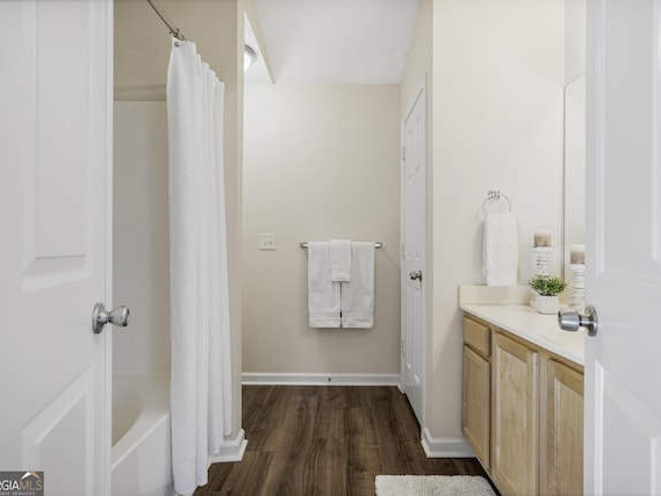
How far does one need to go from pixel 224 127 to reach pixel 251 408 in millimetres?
1795

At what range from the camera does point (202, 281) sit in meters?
1.54

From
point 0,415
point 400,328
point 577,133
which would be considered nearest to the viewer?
point 0,415

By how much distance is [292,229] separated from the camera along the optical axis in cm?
307

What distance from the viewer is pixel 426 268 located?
6.83ft

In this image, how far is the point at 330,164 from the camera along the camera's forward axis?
3.06 metres

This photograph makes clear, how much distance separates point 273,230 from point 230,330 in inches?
47.1

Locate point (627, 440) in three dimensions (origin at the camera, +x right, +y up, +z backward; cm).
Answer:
(46, -30, -59)

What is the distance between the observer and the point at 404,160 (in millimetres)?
2847

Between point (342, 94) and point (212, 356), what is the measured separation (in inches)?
88.3

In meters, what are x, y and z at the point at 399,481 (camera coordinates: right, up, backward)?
(0.31, -1.05, -1.74)

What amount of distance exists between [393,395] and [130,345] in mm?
1787

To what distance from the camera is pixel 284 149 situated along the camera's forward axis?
3.05m

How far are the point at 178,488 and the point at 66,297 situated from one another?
109 cm

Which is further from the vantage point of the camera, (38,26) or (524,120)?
(524,120)

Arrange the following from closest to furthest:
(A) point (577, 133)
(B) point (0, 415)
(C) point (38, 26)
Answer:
(B) point (0, 415) < (C) point (38, 26) < (A) point (577, 133)

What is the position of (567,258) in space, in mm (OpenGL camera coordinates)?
(1153, -51, -1863)

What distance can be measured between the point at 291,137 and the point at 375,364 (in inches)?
74.6

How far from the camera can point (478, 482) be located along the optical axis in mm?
1704

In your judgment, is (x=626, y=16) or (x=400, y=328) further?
(x=400, y=328)

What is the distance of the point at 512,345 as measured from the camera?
1424mm

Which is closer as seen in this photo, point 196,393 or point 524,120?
point 196,393

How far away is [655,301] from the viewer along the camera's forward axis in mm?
525
